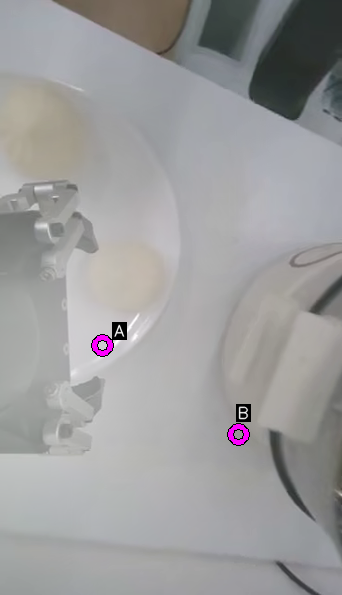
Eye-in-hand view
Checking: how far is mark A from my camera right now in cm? 35.3 centimetres.
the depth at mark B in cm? 42.7 centimetres.
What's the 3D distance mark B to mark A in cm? 23.2 centimetres.
